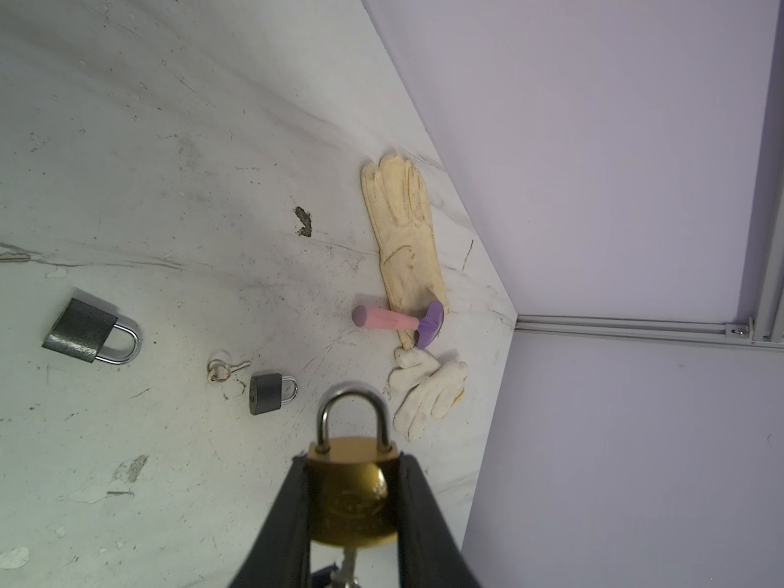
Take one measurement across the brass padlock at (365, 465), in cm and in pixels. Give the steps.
True size ≈ 2.4 cm
Opposite edges: (307, 465), (398, 465)
Size in pixels = 398 - 307 = 91 px
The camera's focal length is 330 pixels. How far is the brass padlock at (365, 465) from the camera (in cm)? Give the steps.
Distance = focal length * true size / size in pixels = 330 * 2.4 / 91 = 8.7 cm
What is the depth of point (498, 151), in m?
0.52
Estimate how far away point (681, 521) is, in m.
0.51
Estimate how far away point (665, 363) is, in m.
0.63
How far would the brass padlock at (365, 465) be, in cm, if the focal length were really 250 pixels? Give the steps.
Distance = focal length * true size / size in pixels = 250 * 2.4 / 91 = 6.6 cm
